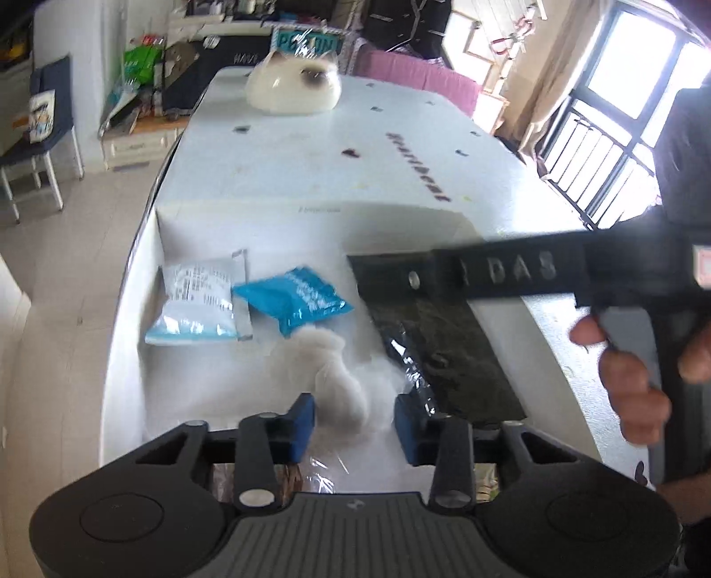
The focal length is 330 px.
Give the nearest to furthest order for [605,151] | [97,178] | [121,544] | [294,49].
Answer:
[121,544]
[294,49]
[97,178]
[605,151]

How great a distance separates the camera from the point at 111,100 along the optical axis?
1209mm

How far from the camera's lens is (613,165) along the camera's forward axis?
1.74 metres

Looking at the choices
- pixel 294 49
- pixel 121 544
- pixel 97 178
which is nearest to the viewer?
pixel 121 544

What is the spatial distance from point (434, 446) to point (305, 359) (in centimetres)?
8.1

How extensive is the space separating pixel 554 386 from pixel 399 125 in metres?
0.56

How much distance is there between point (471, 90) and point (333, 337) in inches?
79.25

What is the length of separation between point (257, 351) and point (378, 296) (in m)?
0.10

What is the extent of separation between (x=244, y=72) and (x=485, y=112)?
181.4cm

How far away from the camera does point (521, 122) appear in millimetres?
2231

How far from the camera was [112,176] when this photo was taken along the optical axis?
4.605ft

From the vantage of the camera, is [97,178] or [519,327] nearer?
[519,327]

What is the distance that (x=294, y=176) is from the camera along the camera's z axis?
35.6cm

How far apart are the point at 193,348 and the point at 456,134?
0.69m

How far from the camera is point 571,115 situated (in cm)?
192.7

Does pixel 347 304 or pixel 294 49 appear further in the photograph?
pixel 294 49

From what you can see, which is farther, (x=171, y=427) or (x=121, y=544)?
(x=171, y=427)

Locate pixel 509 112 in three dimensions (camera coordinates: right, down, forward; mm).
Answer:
(1340, -1815, 2210)

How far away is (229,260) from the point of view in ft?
0.81

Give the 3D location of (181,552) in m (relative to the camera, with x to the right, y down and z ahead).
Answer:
(-0.029, 0.038, 0.040)

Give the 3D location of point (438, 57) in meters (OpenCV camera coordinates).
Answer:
(0.480, -1.508, 1.387)

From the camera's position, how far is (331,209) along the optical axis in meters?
0.25

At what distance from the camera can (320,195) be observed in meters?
0.34
